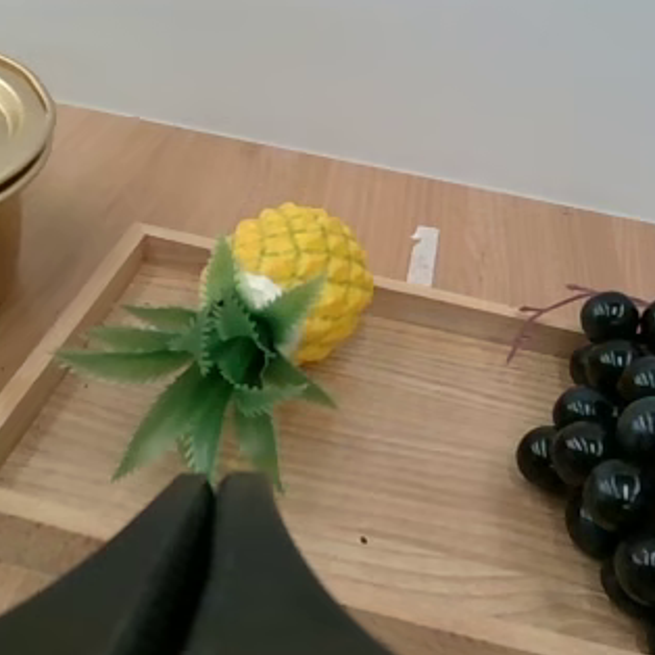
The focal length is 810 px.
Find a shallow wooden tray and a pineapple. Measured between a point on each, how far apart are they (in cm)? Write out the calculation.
Shallow wooden tray: pixel (411, 512), depth ≈ 26.8 cm
Pineapple: pixel (295, 243), depth ≈ 28.5 cm
Offset in the image plane ≈ 9.8 cm
Depth offset = 28.5 - 26.8 = 1.7 cm
Distance = √(offset in the image plane² + depth offset²) = √(9.8² + 1.7²) = 9.9 cm
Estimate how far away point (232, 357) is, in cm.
25.1
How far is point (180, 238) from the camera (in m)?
0.353
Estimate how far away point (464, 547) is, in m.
0.259
